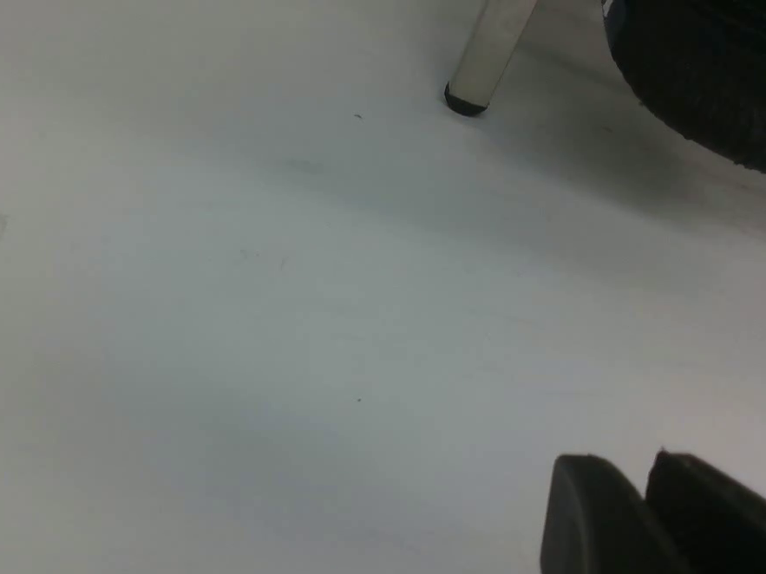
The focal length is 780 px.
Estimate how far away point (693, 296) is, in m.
0.356
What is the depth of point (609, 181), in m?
0.400
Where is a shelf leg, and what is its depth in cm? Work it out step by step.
Pixel: (488, 52)
Edges: (466, 43), (508, 62)
Size in pixels = √((508 - 466)² + (62 - 43)²) = 46 px
True size ≈ 2.2 cm
Depth = focal length × true size / size in pixels = 780 × 2.2 / 46 = 37.3 cm
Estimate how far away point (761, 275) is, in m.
0.387
